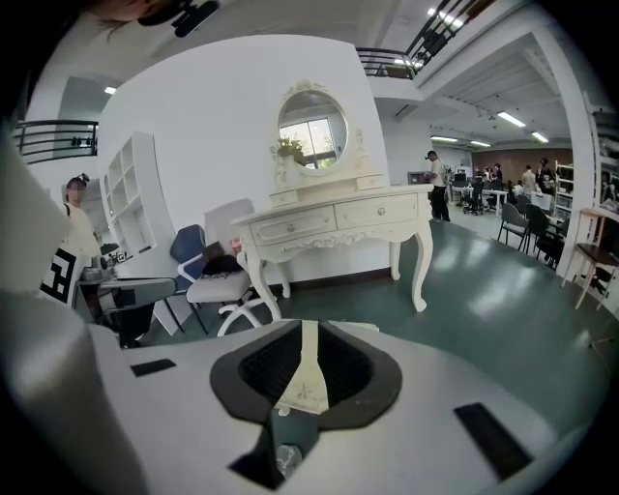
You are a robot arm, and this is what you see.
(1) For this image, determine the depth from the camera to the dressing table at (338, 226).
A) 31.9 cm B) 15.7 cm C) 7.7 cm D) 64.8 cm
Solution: D) 64.8 cm
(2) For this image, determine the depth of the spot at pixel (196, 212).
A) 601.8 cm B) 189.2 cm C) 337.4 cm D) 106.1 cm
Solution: D) 106.1 cm
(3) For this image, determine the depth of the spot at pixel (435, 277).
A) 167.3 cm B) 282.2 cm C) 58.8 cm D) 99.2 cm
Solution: D) 99.2 cm
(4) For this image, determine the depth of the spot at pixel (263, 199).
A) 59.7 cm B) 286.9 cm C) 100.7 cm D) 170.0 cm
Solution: C) 100.7 cm
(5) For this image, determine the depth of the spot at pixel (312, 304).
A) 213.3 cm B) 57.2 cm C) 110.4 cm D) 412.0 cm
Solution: C) 110.4 cm
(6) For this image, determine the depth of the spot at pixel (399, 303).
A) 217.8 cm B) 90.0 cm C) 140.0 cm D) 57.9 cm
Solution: B) 90.0 cm
